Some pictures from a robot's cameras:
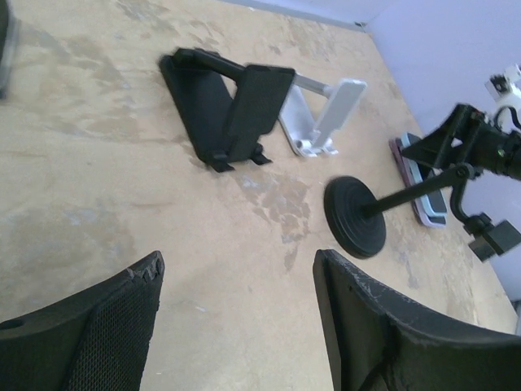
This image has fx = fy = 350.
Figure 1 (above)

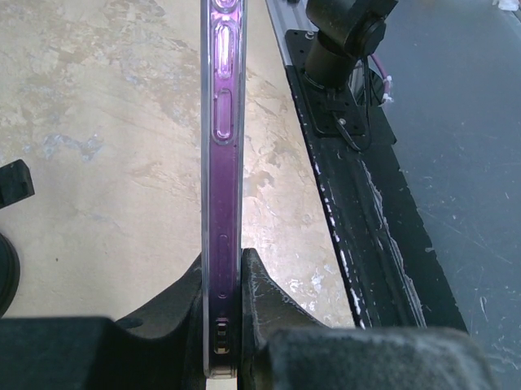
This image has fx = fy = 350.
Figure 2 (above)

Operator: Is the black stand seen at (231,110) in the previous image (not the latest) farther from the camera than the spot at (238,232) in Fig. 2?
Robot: yes
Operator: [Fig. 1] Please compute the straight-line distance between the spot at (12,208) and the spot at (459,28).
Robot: approximately 33.3 inches
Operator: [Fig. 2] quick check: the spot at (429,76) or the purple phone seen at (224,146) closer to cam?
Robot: the purple phone seen at (224,146)
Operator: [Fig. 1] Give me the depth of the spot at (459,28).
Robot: approximately 28.6 inches
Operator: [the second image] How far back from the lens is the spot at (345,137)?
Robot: approximately 17.4 inches
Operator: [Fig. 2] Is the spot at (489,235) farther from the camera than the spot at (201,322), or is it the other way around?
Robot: the spot at (489,235)
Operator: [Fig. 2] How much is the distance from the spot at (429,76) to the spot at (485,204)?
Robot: approximately 9.1 inches
